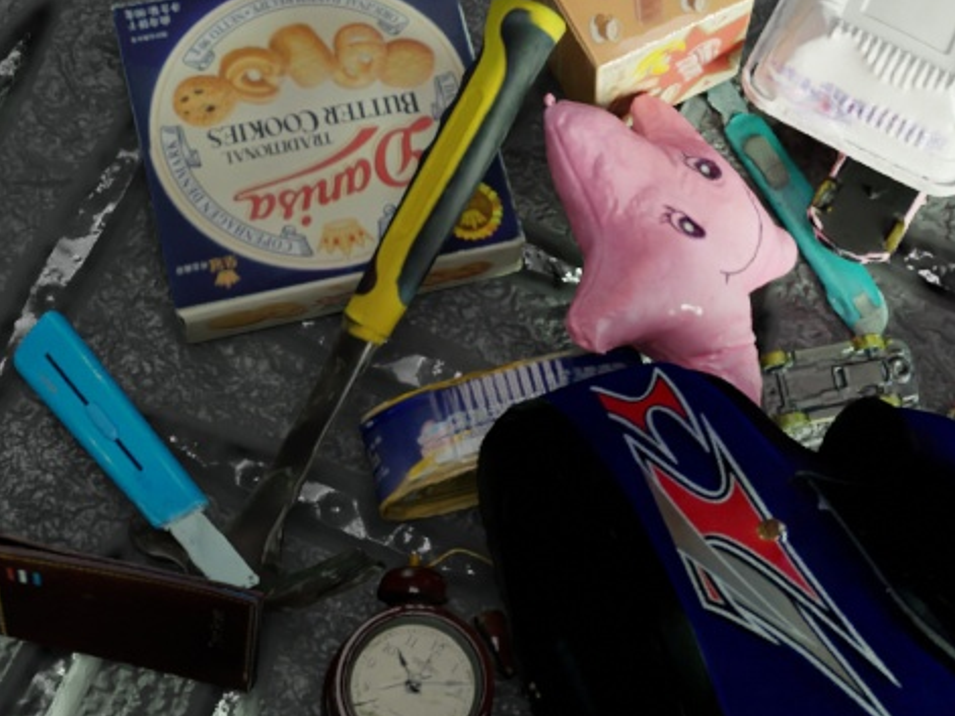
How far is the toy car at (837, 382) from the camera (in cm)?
98.0
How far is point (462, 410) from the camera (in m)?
0.90
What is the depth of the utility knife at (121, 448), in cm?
88.4
